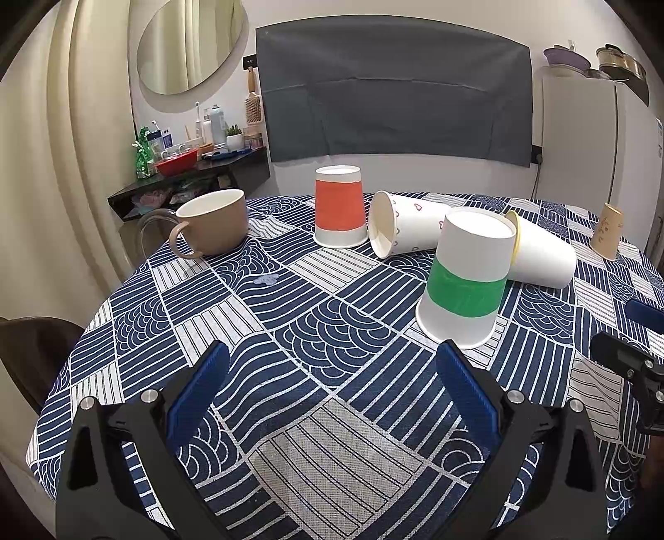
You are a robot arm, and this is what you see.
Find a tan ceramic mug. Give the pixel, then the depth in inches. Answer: column 213, row 222, 11.1 inches
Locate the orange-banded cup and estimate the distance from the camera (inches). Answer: column 339, row 207, 11.4 inches
